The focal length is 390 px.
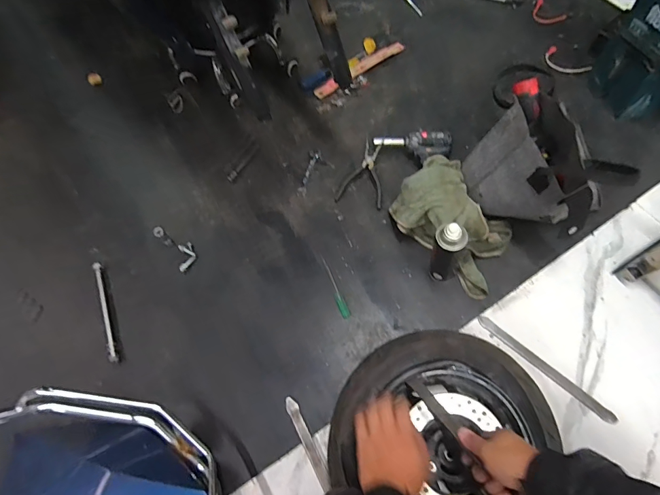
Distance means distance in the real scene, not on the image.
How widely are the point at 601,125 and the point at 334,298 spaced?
82.6cm

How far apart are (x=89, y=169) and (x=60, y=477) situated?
2.224ft

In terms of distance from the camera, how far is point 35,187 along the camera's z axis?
102.7 centimetres

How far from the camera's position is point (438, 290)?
0.818 metres

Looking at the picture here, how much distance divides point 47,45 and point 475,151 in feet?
4.252

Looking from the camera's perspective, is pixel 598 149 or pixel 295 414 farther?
pixel 598 149

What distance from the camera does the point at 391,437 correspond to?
1.824ft

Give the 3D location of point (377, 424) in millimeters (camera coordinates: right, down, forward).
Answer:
(73, 262, 578)

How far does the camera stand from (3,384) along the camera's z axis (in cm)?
82.1

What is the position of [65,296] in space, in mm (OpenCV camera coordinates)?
(-556, 103, 894)

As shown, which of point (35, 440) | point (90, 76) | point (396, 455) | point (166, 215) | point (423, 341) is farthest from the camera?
point (90, 76)

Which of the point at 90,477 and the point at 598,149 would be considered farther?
the point at 598,149

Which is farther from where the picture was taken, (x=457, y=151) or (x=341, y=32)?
(x=341, y=32)

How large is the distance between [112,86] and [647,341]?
145.7 cm

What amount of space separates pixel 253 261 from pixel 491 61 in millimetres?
892

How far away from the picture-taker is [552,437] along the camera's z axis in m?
0.619

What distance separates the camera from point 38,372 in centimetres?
82.3

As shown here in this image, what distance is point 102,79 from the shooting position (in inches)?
46.83

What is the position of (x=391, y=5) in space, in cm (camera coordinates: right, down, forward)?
(20.4, -78.7, 126.1)

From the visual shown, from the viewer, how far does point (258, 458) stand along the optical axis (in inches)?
28.00

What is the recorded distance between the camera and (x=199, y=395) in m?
0.763

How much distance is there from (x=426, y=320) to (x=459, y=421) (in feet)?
0.731

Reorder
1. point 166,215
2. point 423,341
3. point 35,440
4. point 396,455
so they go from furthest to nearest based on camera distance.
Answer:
point 166,215
point 35,440
point 423,341
point 396,455
